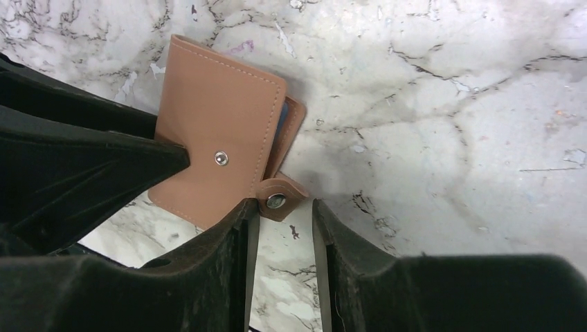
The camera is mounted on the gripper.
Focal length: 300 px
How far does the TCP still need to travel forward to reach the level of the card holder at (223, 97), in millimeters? 45
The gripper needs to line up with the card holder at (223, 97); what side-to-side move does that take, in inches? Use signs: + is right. -1.2
